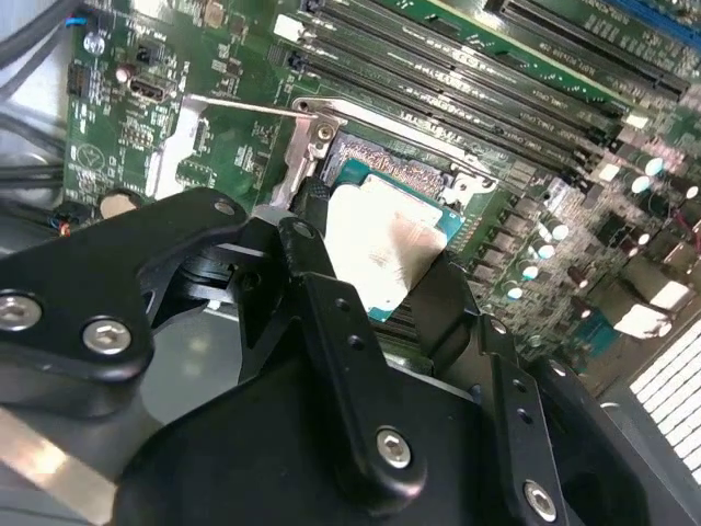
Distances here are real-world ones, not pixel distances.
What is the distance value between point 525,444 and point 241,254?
0.07 metres

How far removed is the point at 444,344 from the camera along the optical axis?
0.13m

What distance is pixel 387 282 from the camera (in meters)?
0.15

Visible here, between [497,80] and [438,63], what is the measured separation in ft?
0.09

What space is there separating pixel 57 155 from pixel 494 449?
0.764 feet

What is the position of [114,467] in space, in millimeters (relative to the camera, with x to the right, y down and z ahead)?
(-30, 26, 54)

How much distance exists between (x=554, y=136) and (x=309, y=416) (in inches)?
7.13

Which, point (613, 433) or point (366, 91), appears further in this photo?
point (366, 91)

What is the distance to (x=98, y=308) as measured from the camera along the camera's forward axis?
0.06 m

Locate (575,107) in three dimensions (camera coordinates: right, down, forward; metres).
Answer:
(0.099, -0.067, 0.189)

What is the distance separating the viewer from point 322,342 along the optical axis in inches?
2.96

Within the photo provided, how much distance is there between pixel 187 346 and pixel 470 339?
0.15 metres

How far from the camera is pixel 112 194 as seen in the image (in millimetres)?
206

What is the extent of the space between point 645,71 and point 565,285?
0.371 feet

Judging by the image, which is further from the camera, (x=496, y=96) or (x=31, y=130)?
(x=31, y=130)

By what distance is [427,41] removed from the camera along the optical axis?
0.17 meters

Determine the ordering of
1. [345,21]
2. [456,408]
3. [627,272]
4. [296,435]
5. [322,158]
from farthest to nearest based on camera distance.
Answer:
[627,272] → [322,158] → [345,21] → [456,408] → [296,435]

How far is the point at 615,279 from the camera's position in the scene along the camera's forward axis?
23.5 cm

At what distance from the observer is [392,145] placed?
19.8 cm

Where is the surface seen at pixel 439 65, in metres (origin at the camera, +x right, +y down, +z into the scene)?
(0.038, -0.081, 0.180)

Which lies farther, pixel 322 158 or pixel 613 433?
pixel 322 158

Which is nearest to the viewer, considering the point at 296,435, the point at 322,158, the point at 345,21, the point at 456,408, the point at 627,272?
the point at 296,435

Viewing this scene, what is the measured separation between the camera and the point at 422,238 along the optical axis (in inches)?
5.69
